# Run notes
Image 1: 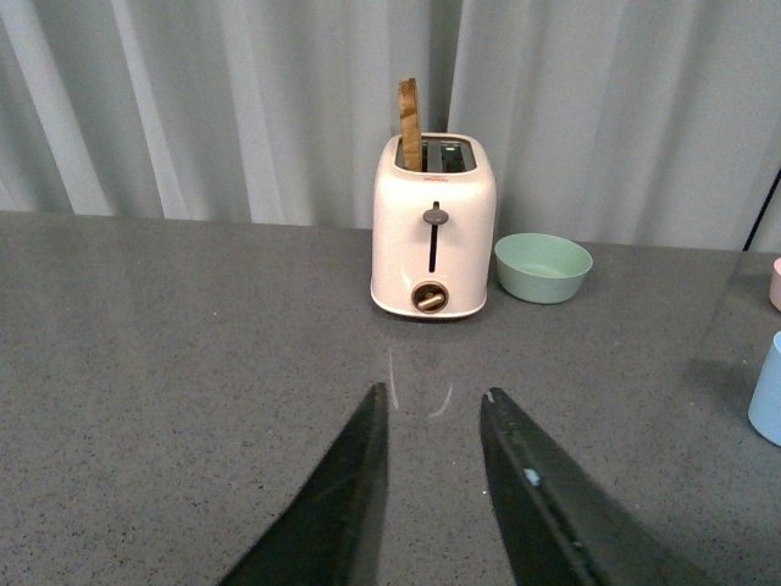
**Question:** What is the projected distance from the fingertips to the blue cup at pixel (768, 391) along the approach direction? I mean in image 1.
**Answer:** about 235 millimeters

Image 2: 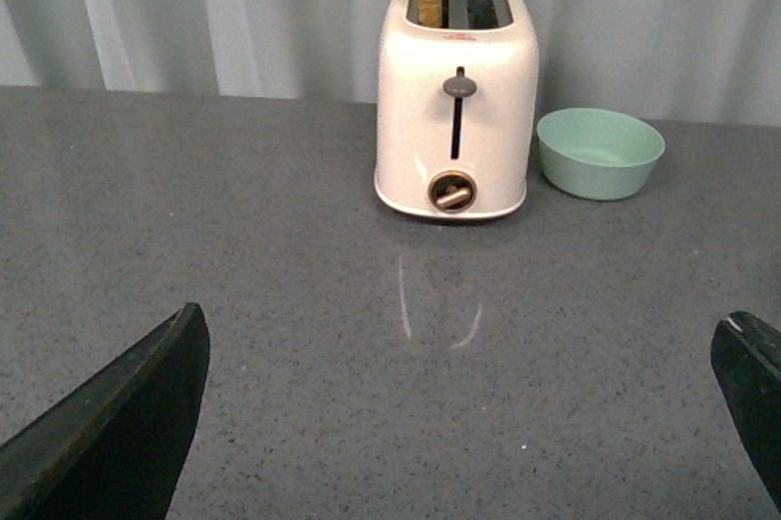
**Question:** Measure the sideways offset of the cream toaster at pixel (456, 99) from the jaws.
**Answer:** right: 34 millimeters

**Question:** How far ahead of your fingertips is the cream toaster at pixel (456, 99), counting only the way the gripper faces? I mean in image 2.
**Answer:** about 369 millimeters

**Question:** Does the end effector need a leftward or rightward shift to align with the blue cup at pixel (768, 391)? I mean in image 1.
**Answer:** right

